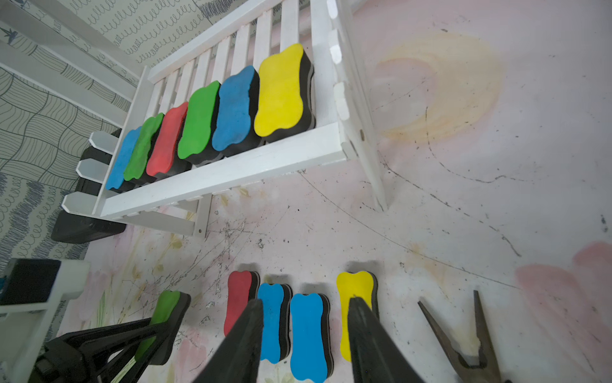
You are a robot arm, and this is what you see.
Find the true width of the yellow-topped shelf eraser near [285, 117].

0.037 metres.

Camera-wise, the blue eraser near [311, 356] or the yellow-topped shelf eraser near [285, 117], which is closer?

The yellow-topped shelf eraser.

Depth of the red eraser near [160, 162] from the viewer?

0.191 metres.

